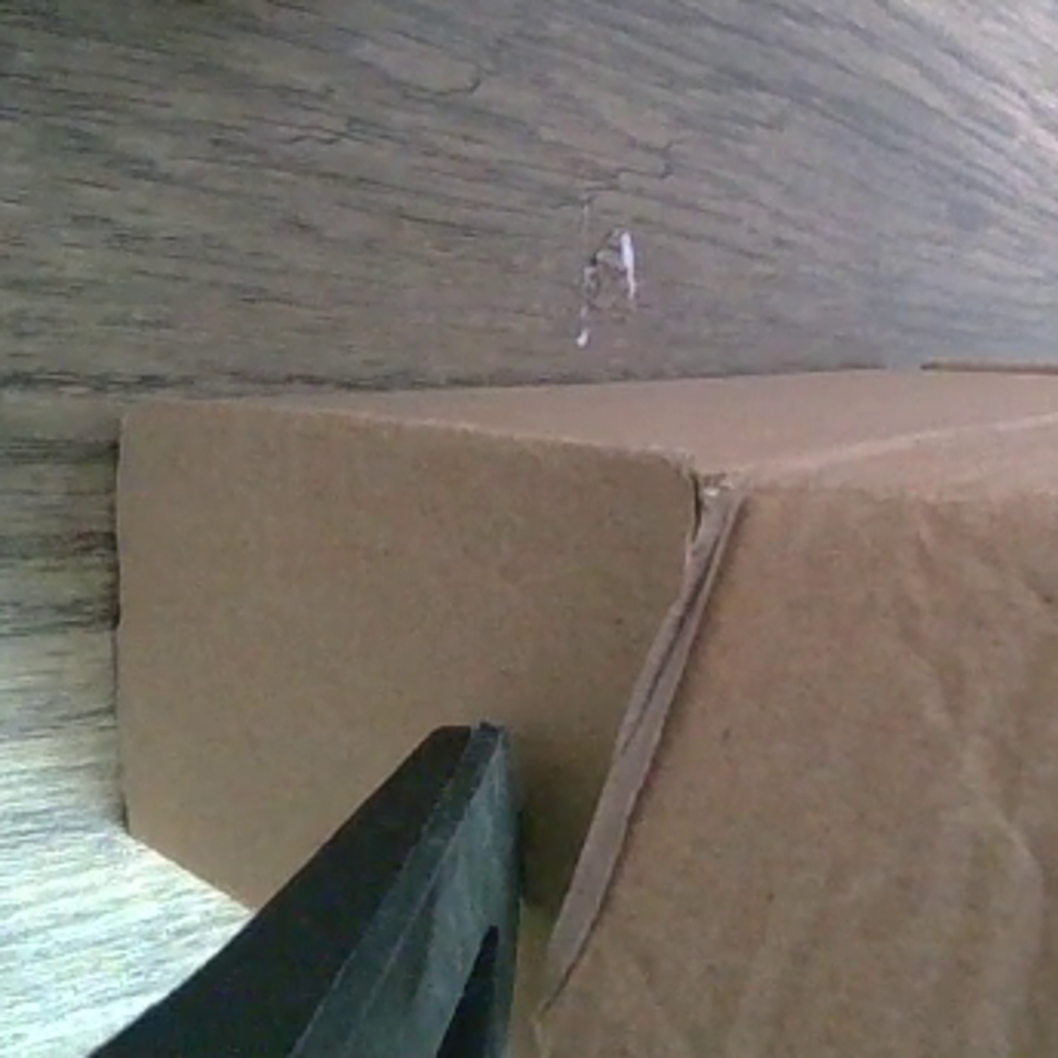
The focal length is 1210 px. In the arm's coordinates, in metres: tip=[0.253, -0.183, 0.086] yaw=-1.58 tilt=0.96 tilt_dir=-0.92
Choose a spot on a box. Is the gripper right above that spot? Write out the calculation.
Box: pixel (958, 711)
Spot straight below the gripper: (190, 680)
Offset right in the image ≈ -0.009 m, after correcting for the viewing angle (in raw pixels, the point is right of the landing spot)
Offset up in the image ≈ 0.011 m, after correcting for the viewing angle (in raw pixels, the point is below the landing spot)
Image right, in the arm's axes = (cos(yaw), sin(yaw)) = (cos(-1.58), sin(-1.58)) = (-0.009, -1.000)
Image up, in the arm's axes = (-sin(yaw), cos(yaw)) = (1.000, -0.009)
Move = offset right × image right + offset up × image up = -0.009 × (-0.009, -1.000) + 0.011 × (1.000, -0.009) = (0.011, 0.009) m
Goal = tip + move = (0.253, -0.183) + (0.011, 0.009) = (0.264, -0.174) m
Distance to move = √(0.011² + 0.009²) = 0.014 m
Lined up (within 0.02 m)? 0.014 < 0.02, so yes
